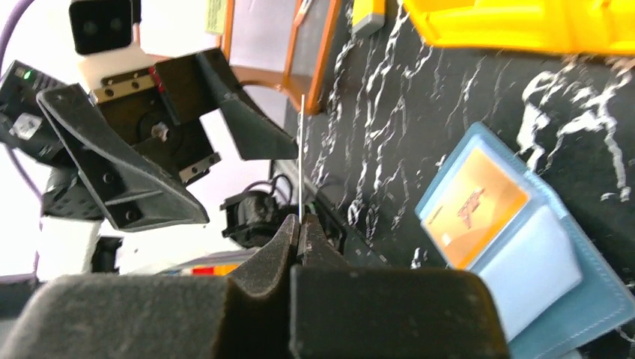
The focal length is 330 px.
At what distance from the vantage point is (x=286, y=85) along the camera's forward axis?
1.975 feet

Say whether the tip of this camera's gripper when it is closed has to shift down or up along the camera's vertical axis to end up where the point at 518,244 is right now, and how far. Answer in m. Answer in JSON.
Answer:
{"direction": "down", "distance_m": 0.023}

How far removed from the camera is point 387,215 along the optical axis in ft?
1.201

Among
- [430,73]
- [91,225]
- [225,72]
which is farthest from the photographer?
[91,225]

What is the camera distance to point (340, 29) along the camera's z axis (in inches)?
18.81

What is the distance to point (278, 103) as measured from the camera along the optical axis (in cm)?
77.1

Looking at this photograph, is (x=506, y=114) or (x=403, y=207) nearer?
(x=506, y=114)

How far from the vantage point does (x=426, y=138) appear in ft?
1.009

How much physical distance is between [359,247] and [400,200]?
113 mm

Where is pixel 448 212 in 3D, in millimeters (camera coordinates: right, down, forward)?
(106, 24, 263)

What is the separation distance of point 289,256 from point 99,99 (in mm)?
210

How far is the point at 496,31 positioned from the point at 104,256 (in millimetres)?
547

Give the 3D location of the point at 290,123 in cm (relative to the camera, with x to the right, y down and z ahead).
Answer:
(-6.1, -13.0, 70.9)

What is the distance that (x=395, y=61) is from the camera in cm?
35.4

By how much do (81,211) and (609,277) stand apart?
0.423m

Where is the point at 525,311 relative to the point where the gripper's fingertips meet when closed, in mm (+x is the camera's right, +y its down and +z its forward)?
(125, 55, 32)

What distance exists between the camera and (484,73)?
247 millimetres

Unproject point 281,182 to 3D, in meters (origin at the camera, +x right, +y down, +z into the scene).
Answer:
(-0.081, -0.002, 0.730)

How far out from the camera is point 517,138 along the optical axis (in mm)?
223

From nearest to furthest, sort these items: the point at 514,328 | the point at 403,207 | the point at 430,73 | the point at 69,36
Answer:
the point at 514,328
the point at 69,36
the point at 430,73
the point at 403,207

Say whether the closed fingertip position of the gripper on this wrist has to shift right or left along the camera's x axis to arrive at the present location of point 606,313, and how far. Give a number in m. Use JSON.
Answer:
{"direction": "right", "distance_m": 0.144}

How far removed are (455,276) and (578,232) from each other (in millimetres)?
188

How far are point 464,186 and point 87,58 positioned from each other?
0.291 m

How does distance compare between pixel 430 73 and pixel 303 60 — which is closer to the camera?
pixel 430 73

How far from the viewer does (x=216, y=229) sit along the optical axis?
1.585 ft

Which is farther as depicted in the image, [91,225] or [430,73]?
[91,225]

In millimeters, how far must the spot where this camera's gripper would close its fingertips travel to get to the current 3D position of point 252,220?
336
